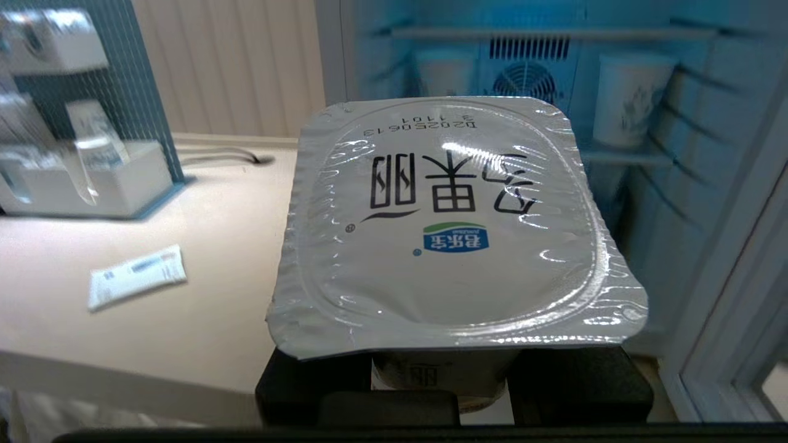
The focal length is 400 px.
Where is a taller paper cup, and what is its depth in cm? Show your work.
Location: (627, 98)
Edge pixels: (629, 147), (638, 52)
Span in the image = √((638 - 629)² + (147 - 52)²) = 95 px
Actual span ≈ 9.7 cm
Depth = focal length · actual span / span in the image = 400 · 9.7 / 95 = 40.8 cm
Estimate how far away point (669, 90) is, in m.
0.408
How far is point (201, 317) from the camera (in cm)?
51.7
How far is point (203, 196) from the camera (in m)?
0.818
